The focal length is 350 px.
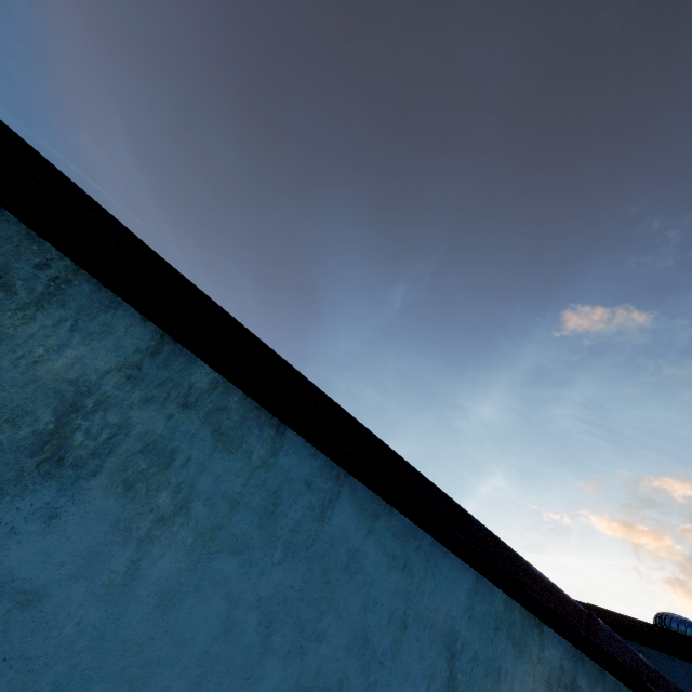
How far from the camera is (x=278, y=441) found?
1877 millimetres

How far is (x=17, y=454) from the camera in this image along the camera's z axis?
133 cm

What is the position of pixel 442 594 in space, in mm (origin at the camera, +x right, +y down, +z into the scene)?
(609, 1560, 2176)

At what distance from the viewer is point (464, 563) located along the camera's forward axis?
2.33m

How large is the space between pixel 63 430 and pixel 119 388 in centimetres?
25

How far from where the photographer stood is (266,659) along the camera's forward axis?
1.59 meters

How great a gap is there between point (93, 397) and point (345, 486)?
1.35 m

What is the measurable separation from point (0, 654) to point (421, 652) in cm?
195

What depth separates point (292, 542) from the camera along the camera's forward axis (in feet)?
5.84

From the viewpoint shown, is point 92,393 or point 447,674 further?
point 447,674

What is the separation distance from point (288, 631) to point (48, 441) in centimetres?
138

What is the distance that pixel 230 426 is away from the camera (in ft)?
5.80

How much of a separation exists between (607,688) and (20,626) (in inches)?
157

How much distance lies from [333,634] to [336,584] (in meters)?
0.22

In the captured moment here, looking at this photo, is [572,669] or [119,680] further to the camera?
[572,669]

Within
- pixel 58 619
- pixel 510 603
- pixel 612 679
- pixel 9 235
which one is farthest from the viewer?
pixel 612 679

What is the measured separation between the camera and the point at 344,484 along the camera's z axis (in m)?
2.02

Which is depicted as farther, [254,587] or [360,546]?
[360,546]

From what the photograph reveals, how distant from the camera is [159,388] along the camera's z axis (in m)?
1.64

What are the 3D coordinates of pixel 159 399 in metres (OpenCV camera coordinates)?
(-0.88, 0.25, 1.63)

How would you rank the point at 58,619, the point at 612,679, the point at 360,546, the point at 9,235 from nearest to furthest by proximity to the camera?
the point at 58,619
the point at 9,235
the point at 360,546
the point at 612,679

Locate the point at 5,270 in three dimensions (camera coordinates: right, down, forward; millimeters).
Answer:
(-1429, -316, 1454)

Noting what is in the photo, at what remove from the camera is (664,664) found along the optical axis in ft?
14.2
